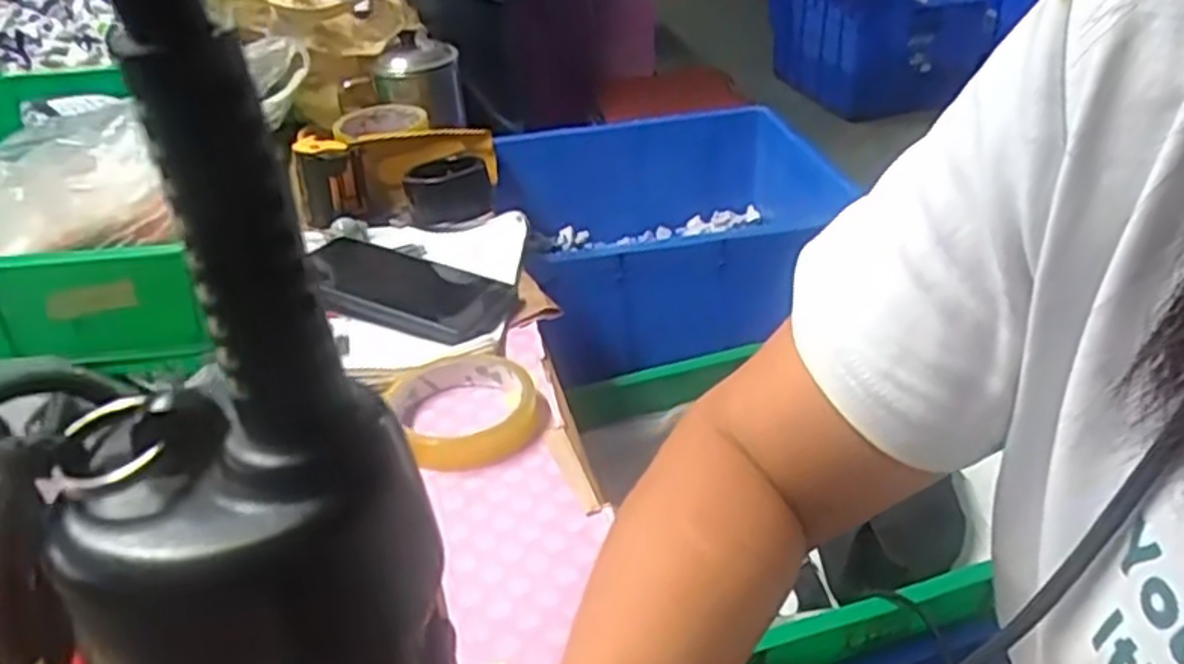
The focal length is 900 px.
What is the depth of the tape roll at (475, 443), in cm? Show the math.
Edges: (407, 441), (532, 379)
Physical size across the view ≈ 8.6 cm
Apparent size = sqrt((532 - 407)^2 + (441 - 379)^2) = 140 px
Depth = focal length * physical size / apparent size = 900 * 8.6 / 140 = 55.3 cm
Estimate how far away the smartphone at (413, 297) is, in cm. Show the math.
Edges: (308, 257), (510, 317)
Physical size across the view ≈ 15.0 cm
Apparent size = sqrt((510 - 308)^2 + (317 - 257)^2) = 211 px
Depth = focal length * physical size / apparent size = 900 * 15.0 / 211 = 64.0 cm
